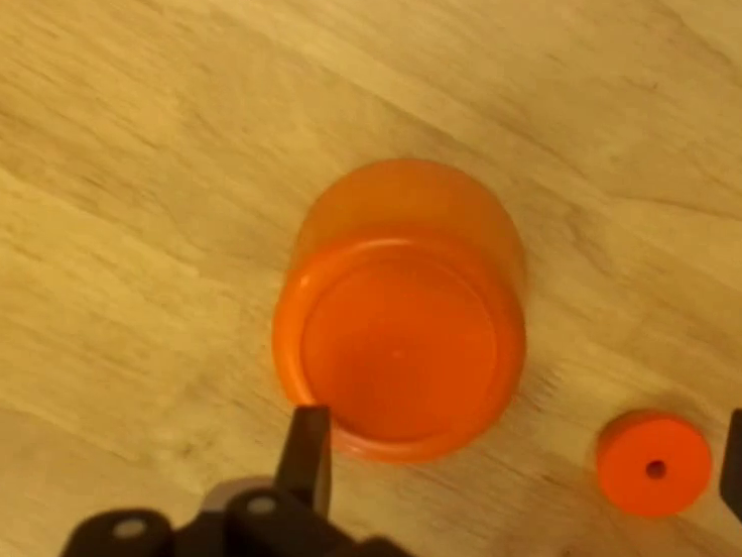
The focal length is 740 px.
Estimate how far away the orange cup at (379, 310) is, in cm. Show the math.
Physical size ≈ 5.3 cm
Endpoints: (276, 310), (521, 310)
Size in pixels = 521 − 276 = 245 px
Distance = focal length × physical size ÷ size in pixels = 740 × 5.3 ÷ 245 = 16.0 cm
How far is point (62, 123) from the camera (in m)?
0.234
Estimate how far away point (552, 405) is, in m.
0.252
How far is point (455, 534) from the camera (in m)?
0.268
